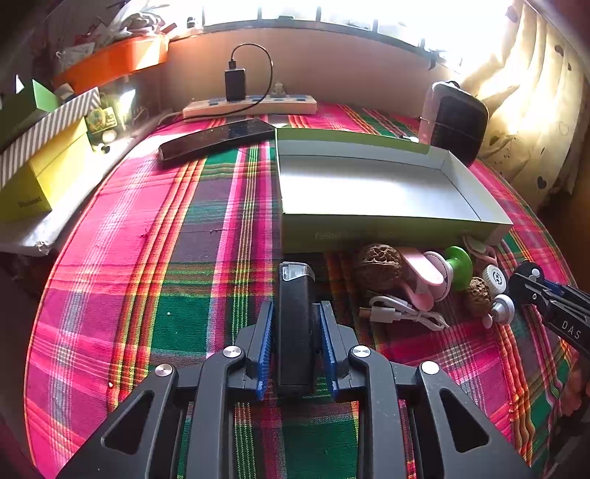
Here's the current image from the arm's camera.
Question: How far does the black charger near column 235, row 84 lie from the point of view of this shot? (Unit: centimeters) Reply in plain English.
Answer: Depth: 32.5 cm.

Question: Which has more distance from the camera: the long dark remote near column 218, row 138 or the open green box near column 387, row 228? Reply in plain English.
Answer: The long dark remote is farther.

Question: I want to know how far the surface at column 179, row 293 is from the camera. (Unit: centimeters) Reply in plain English.
Answer: About 13.0 cm.

